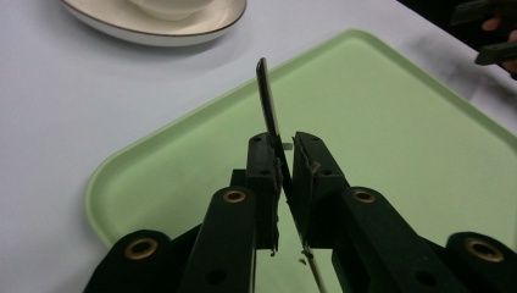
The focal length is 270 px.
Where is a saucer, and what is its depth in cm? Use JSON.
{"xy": [114, 16], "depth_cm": 24.4}
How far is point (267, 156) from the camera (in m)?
0.09
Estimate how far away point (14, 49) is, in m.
0.20
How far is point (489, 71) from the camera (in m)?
0.43
